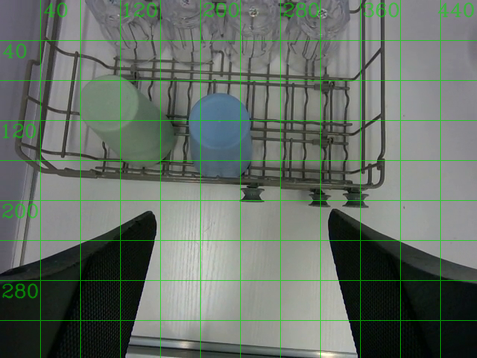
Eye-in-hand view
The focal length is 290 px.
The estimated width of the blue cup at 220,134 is 6.1 cm.
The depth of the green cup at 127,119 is 28.8 cm.
